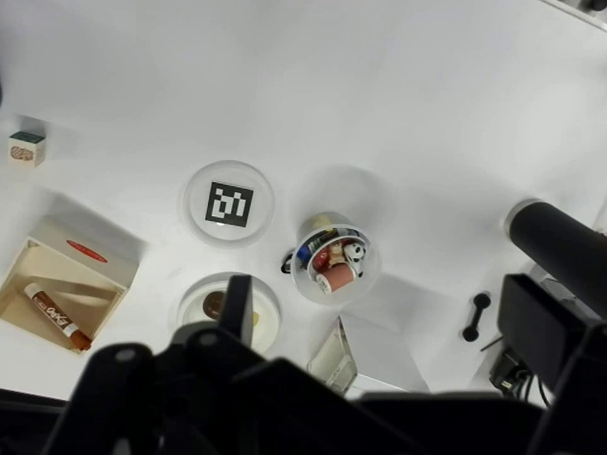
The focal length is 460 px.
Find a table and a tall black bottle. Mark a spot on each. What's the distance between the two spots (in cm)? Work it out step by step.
Table: pixel (275, 83), depth: about 55.5 cm
Tall black bottle: pixel (585, 265), depth: about 51.0 cm
Offset in the image plane: about 40.4 cm
Depth offset = 55.5 - 51.0 = 4.5 cm
Total distance = sqrt(offset in the image plane^2 + depth offset^2) = sqrt(40.4^2 + 4.5^2) = 40.6 cm
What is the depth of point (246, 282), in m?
0.150
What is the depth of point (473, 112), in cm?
59.1
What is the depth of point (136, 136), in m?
0.566
